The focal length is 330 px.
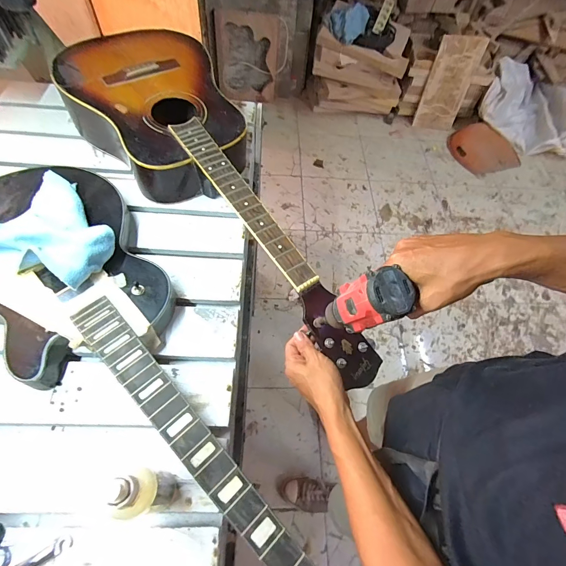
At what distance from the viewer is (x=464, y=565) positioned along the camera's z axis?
295 millimetres

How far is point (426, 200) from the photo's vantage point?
1.87 m

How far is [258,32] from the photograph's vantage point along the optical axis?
1.88 meters

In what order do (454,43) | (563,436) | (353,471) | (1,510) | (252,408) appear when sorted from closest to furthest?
(563,436) < (353,471) < (1,510) < (252,408) < (454,43)

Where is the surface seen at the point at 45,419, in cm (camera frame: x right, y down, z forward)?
(-33.0, 19.1, 46.4)

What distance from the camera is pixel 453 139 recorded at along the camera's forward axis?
2.06 m

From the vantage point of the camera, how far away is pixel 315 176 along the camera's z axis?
6.185 feet

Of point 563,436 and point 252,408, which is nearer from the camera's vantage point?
point 563,436

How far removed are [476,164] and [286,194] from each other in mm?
1198

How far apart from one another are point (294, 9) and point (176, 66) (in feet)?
4.88

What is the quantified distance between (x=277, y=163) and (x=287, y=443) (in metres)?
1.44

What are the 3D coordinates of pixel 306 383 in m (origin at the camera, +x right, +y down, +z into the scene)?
(0.032, 0.140, 0.461)

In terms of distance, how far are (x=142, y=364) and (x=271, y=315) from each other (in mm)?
981

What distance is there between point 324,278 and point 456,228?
2.558ft

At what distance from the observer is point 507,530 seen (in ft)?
0.83

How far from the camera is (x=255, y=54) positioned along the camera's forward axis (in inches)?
78.21

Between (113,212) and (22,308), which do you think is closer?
(22,308)

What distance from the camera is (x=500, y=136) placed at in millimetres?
2026

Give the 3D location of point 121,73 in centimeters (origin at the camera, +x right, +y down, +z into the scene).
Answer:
(-32.6, -42.3, 68.5)

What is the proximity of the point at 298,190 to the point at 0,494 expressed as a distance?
1.65m

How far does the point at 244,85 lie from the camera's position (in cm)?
214.1

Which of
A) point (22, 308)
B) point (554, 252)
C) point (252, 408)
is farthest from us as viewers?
point (252, 408)
